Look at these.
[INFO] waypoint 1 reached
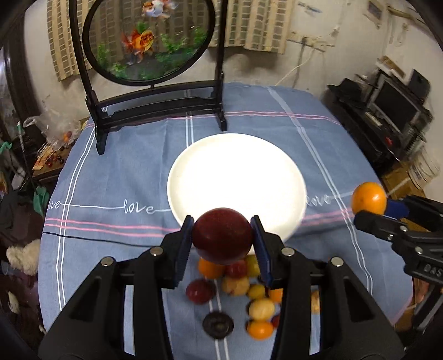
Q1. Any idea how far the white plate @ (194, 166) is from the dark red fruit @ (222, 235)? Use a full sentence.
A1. Measured in 3D, the distance from the white plate @ (194, 166) to the dark red fruit @ (222, 235) is 25.1cm.

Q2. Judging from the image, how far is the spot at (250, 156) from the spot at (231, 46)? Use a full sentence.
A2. The Euclidean distance from the spot at (250, 156) to the spot at (231, 46) measures 85.7cm.

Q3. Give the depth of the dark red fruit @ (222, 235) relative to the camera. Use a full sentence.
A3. The depth of the dark red fruit @ (222, 235) is 9.6cm.

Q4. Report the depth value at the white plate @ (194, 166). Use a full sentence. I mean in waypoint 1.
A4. The white plate @ (194, 166) lies at roughly 33.6cm from the camera.

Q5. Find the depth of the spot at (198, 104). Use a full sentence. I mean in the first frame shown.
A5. The distance between the lens and the spot at (198, 104) is 43.2cm.

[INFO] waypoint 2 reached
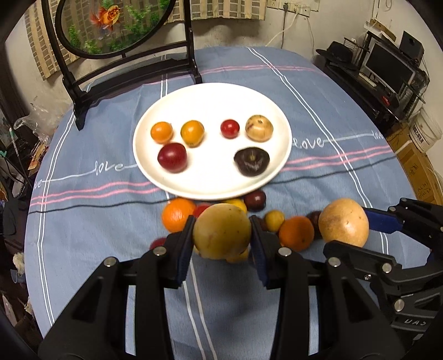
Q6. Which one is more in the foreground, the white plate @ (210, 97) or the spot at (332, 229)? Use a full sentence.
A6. Of the white plate @ (210, 97) and the spot at (332, 229), the camera is closer to the spot at (332, 229).

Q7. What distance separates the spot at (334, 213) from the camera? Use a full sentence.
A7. The spot at (334, 213) has a depth from the camera of 9.5cm.

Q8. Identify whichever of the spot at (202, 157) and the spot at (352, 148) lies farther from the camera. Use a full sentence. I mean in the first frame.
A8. Measured from the camera, the farther of the spot at (202, 157) and the spot at (352, 148) is the spot at (352, 148).

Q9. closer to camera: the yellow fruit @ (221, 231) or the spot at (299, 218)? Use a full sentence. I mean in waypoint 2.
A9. Of the yellow fruit @ (221, 231) and the spot at (299, 218), the one in front from the camera's view is the yellow fruit @ (221, 231).

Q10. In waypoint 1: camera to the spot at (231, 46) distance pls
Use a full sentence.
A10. From the lens, the spot at (231, 46) is about 80.8cm away.

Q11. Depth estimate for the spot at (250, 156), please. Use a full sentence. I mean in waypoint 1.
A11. The estimated depth of the spot at (250, 156) from the camera is 36.4cm.

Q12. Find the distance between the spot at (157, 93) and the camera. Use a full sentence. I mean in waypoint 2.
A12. The distance from the camera to the spot at (157, 93) comes out to 36.4cm.

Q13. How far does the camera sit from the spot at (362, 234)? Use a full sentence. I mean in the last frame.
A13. The distance from the camera to the spot at (362, 234) comes out to 8.1cm.

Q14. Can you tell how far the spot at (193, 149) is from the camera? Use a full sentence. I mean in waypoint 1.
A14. The spot at (193, 149) is at a depth of 34.3cm.

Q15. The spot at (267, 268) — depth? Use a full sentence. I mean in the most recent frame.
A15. The distance between the lens and the spot at (267, 268) is 7.0cm.

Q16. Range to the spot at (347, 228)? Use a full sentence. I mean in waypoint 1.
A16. The spot at (347, 228) appears at a camera distance of 27.5cm.

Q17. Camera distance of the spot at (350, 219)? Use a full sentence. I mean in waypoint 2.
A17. Along the camera's viewing axis, the spot at (350, 219) is 8.6cm out.

